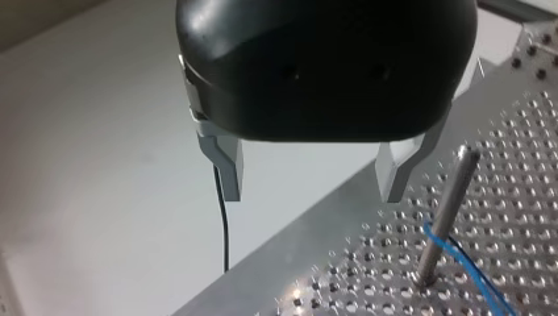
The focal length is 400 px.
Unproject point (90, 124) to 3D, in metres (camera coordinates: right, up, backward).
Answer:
(-0.736, 0.175, -1.528)

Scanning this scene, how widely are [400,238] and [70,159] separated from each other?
1388 mm

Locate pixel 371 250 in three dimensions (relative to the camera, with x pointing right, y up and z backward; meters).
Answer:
(0.076, -0.069, -0.342)

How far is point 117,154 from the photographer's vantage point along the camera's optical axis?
1.42m

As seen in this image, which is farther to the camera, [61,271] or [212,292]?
[61,271]

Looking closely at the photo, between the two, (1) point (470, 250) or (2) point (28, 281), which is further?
(2) point (28, 281)

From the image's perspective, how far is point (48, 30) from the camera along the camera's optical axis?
1.98m

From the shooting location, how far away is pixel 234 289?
0.34 m

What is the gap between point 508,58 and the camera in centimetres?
46.7

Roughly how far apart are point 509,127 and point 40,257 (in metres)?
1.28

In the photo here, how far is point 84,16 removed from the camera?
2017mm

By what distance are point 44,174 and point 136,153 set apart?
0.33m

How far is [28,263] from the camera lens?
1190mm

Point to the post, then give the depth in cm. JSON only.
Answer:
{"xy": [445, 211], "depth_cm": 23.8}

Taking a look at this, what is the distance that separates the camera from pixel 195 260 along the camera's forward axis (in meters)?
1.15

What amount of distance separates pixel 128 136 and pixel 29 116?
1.574 ft

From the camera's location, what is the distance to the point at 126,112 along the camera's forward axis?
5.061ft

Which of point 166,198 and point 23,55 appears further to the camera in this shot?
point 23,55
